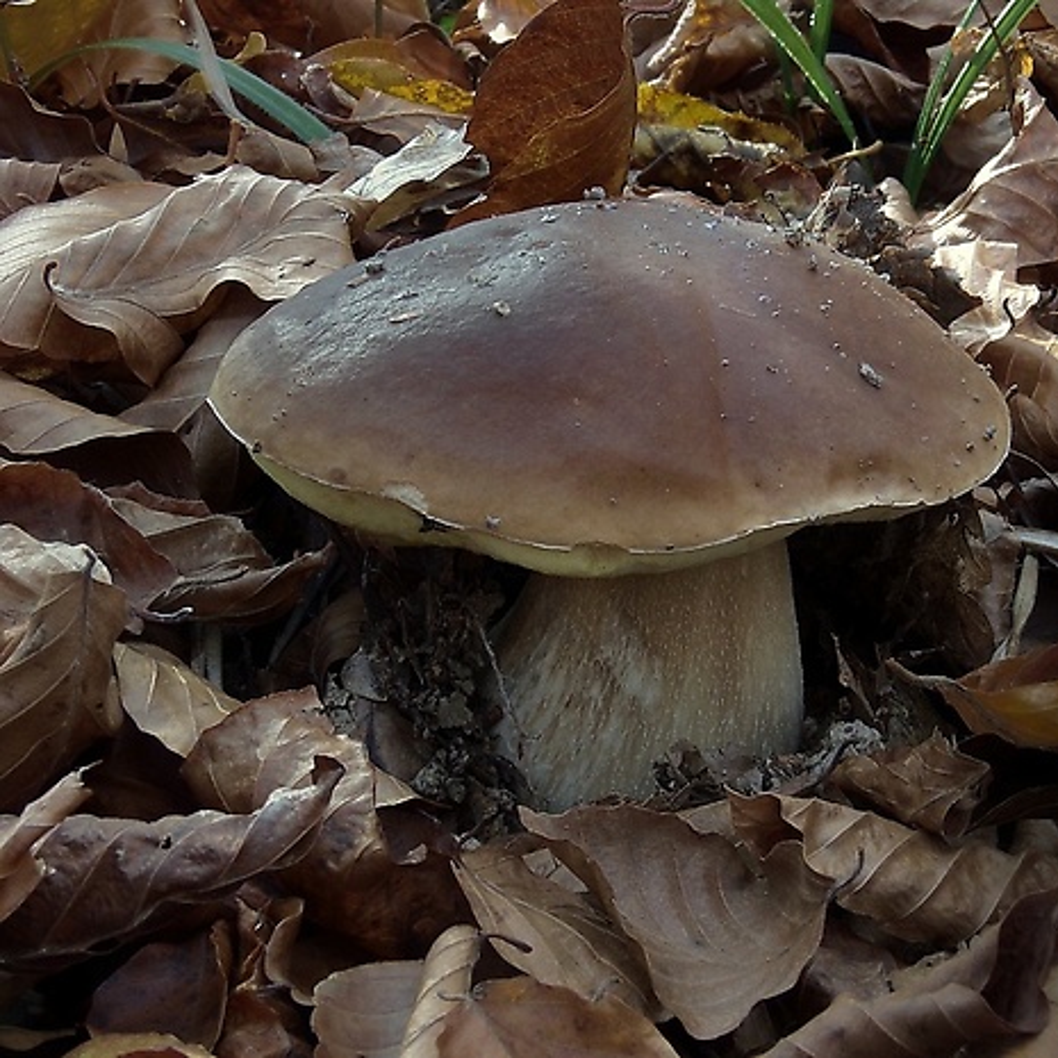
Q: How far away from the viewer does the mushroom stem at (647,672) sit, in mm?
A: about 381 millimeters
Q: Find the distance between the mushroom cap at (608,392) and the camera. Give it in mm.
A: about 331 millimeters
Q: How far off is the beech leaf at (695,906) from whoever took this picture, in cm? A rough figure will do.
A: about 32 centimeters
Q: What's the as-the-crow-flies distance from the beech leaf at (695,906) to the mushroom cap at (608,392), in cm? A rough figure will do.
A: about 9 centimeters
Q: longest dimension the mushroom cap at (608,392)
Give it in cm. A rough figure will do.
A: about 14 centimeters
